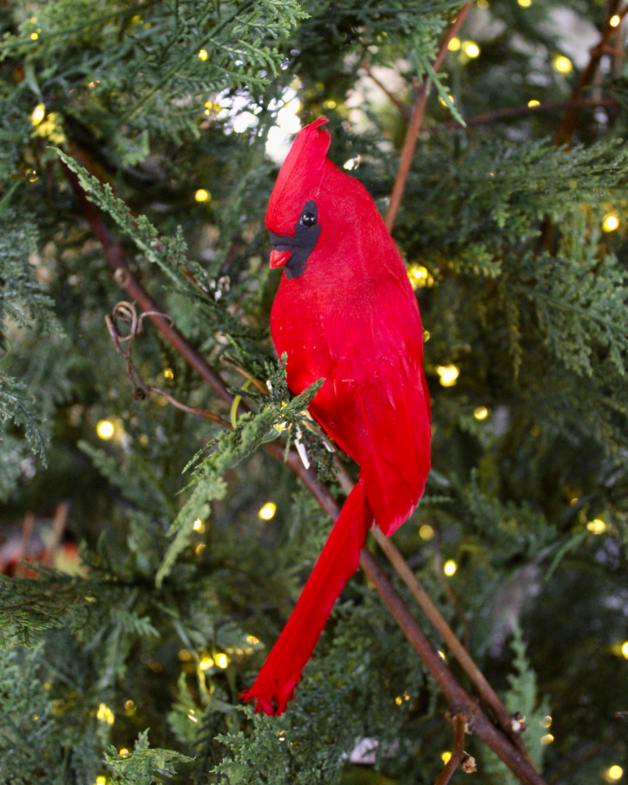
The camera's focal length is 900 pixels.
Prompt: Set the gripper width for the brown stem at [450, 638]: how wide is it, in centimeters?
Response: 0.4

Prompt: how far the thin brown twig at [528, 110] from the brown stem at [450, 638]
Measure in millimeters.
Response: 239

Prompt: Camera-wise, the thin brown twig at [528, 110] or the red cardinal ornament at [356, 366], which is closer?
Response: red cardinal ornament

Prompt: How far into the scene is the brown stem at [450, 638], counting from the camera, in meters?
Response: 0.308

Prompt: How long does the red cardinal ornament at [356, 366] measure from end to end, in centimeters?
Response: 17.9

